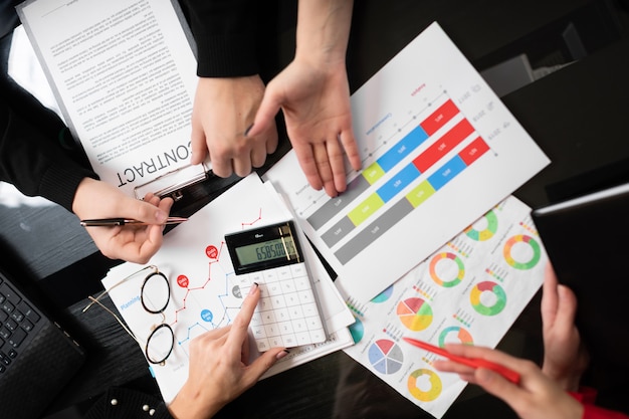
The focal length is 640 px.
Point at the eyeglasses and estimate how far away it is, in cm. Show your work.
Position in the image: (152, 305)
Endpoints: (137, 271), (164, 364)
Apparent size = √((164 − 137)² + (364 − 271)²) = 97 px
Physical size ≈ 12.3 cm
Distance = focal length × physical size / apparent size = 640 × 12.3 / 97 = 81.2 cm
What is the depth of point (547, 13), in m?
0.740
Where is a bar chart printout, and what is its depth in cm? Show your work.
Position in the image: (412, 166)
Endpoints: (332, 266), (484, 81)
Apparent size = √((484 − 332)² + (266 − 81)²) = 239 px
Physical size ≈ 28.4 cm
Distance = focal length × physical size / apparent size = 640 × 28.4 / 239 = 76.1 cm
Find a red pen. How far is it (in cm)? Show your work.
Position in the image: (467, 360)
Endpoints: (402, 338), (518, 377)
Apparent size = √((518 − 402)² + (377 − 338)²) = 122 px
Physical size ≈ 12.1 cm
Distance = focal length × physical size / apparent size = 640 × 12.1 / 122 = 63.5 cm
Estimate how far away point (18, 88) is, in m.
0.838
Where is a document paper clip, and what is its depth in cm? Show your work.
Position in the image: (173, 182)
Endpoints: (136, 195), (209, 169)
Apparent size = √((209 − 136)² + (195 − 169)²) = 77 px
Physical size ≈ 9.7 cm
Distance = focal length × physical size / apparent size = 640 × 9.7 / 77 = 80.6 cm
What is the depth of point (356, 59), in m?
0.769
